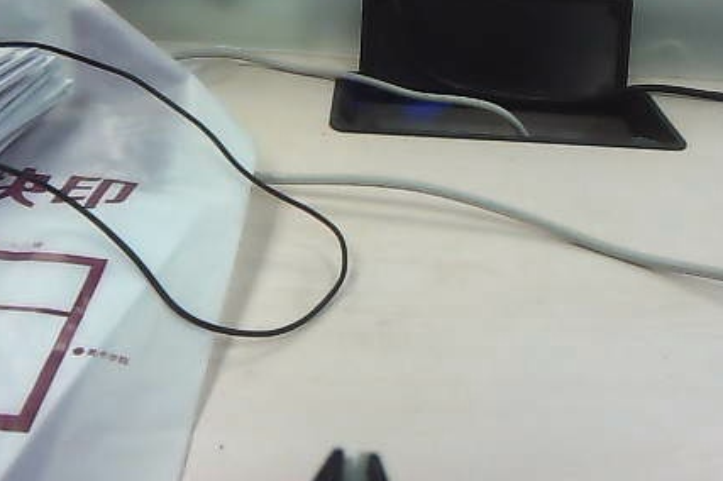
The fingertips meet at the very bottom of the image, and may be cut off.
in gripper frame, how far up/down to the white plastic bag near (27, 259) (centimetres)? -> down: 12.6 cm
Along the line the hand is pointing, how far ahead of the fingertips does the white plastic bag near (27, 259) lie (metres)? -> ~0.211 m
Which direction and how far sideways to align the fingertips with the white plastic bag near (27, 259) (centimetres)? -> left: 17.1 cm
